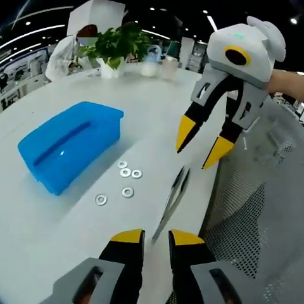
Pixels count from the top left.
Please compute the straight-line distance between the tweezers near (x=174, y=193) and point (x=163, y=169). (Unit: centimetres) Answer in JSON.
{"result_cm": 4.4}
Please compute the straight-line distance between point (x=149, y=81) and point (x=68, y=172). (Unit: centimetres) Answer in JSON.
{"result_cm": 58.7}
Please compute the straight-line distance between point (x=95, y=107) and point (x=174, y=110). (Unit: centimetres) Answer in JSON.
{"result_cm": 22.0}
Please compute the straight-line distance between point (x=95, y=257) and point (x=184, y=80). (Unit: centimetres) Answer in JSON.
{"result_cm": 93.3}
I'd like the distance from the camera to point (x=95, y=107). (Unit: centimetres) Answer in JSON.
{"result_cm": 24.3}
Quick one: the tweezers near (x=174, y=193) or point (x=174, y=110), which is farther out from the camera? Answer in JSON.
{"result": "point (x=174, y=110)"}
